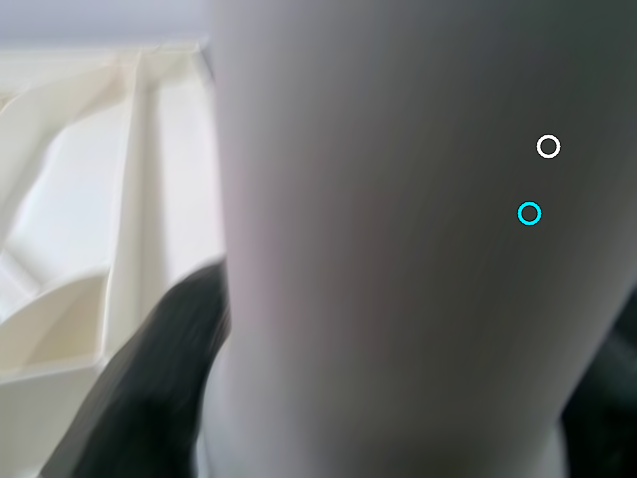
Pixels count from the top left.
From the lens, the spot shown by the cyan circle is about 50 mm away.
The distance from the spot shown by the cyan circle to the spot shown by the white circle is 8 mm.
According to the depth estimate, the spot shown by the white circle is 47 mm from the camera.
